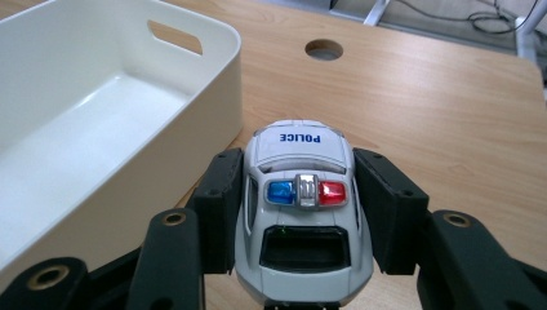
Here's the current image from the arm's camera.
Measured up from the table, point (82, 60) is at 3.8 cm.
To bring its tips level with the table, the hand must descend 11.8 cm.
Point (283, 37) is 0.0 cm above the table.
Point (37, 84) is 4.0 cm above the table.
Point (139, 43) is 4.4 cm above the table.
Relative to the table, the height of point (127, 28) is 5.7 cm.
